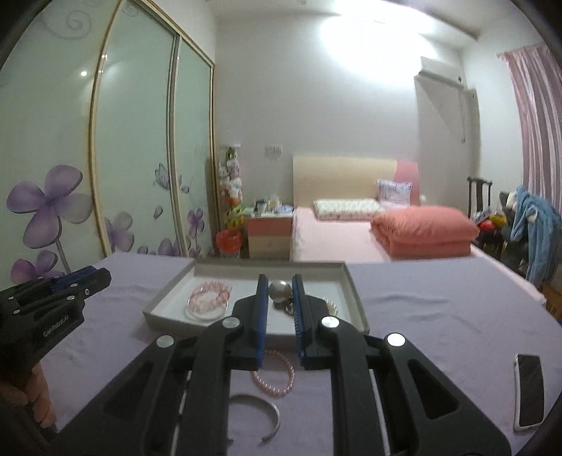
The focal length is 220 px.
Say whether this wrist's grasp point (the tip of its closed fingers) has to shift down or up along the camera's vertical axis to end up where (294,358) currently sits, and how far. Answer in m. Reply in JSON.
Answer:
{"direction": "down", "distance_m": 0.124}

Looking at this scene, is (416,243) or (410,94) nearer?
(416,243)

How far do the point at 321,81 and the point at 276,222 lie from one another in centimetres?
160.6

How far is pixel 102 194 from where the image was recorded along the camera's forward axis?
779mm

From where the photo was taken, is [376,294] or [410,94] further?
[410,94]

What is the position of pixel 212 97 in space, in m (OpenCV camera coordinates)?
(-0.751, -1.461, 1.993)

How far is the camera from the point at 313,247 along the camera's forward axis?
4.348 ft

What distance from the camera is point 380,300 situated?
0.334 m

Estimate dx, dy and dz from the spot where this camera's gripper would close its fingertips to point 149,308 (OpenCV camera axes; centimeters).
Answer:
(-20.4, 8.6, 14.4)

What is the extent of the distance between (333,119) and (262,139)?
0.783m

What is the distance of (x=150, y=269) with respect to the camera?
453 millimetres

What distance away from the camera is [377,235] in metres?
1.414

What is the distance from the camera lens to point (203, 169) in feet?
6.553

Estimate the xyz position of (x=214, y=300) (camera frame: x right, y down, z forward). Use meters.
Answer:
(-0.113, 0.122, 0.343)

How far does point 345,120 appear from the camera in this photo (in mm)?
2011

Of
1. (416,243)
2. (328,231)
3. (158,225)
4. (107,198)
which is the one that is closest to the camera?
(107,198)

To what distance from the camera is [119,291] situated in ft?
1.151

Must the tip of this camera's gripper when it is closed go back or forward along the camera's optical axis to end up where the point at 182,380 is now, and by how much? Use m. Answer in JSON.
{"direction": "back", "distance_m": 0.077}

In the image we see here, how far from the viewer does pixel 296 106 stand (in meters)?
2.011

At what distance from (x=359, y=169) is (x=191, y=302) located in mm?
2136

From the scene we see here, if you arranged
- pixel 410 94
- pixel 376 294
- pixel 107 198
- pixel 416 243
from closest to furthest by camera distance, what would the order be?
pixel 376 294, pixel 107 198, pixel 416 243, pixel 410 94

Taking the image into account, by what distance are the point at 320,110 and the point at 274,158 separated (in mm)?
725

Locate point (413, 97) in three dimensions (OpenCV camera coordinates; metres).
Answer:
(1.563, -1.541, 1.825)

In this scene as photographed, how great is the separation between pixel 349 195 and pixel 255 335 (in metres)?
2.235

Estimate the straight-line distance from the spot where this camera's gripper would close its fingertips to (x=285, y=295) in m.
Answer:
0.006

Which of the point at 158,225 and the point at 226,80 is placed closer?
the point at 158,225

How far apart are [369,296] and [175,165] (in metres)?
1.560
